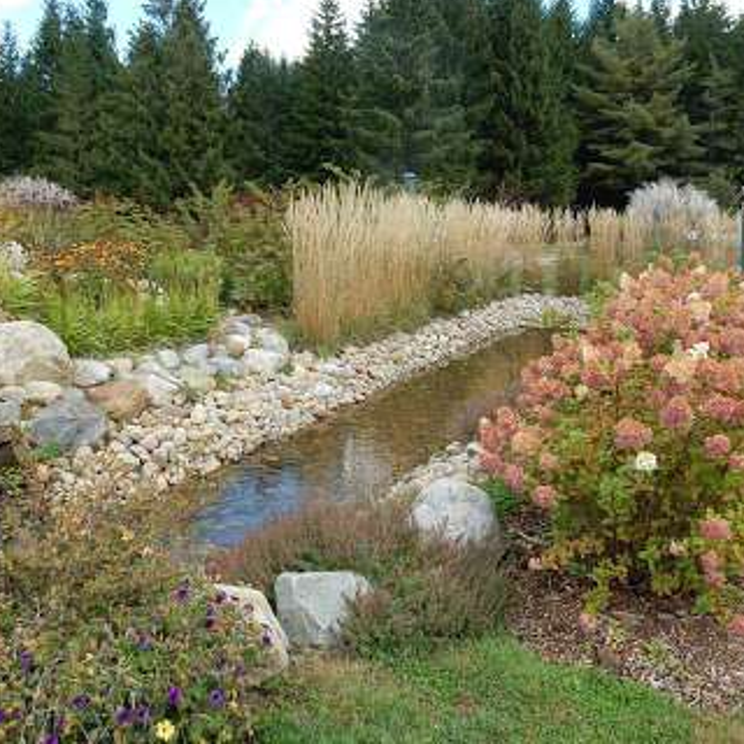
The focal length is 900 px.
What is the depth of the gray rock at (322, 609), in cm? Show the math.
Endpoints: (273, 589), (370, 589)
Physical span: about 28.3 cm
Span in pixels = 370 - 273 = 97 px
Depth = focal length * physical span / span in pixels = 900 * 28.3 / 97 = 262.6 cm
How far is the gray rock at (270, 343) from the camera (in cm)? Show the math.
Endpoints: (256, 336), (289, 345)
Physical span: about 27.4 cm
Span in pixels = sqrt((289 - 256)^2 + (345 - 336)^2) = 34 px
Depth = focal length * physical span / span in pixels = 900 * 27.4 / 34 = 725.3 cm
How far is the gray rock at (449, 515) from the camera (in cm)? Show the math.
Endpoints: (410, 511), (495, 511)
Physical span: about 29.6 cm
Span in pixels = 495 - 410 = 85 px
Depth = focal length * physical span / span in pixels = 900 * 29.6 / 85 = 313.4 cm
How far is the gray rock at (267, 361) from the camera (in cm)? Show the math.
Endpoints: (241, 359), (288, 359)
Physical span: about 35.6 cm
Span in pixels = 288 - 241 = 47 px
Depth = focal length * physical span / span in pixels = 900 * 35.6 / 47 = 681.7 cm
